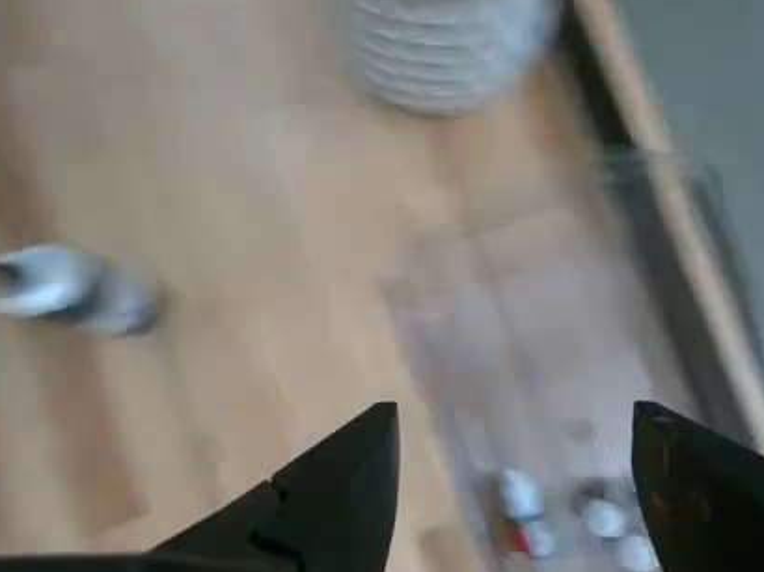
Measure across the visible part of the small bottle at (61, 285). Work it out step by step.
True size ≈ 3.3 cm
Edges: (55, 319), (70, 247)
Size in the image = √((70 − 55)² + (319 − 247)²) = 74 px
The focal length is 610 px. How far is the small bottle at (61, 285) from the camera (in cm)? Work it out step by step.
Distance = focal length × true size / size in the image = 610 × 3.3 / 74 = 27.2 cm
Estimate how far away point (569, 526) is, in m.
0.351
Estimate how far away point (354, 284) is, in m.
0.360
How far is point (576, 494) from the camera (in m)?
0.353
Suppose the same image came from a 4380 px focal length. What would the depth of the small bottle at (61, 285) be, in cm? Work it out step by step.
Distance = focal length × true size / size in the image = 4380 × 3.3 / 74 = 195.3 cm
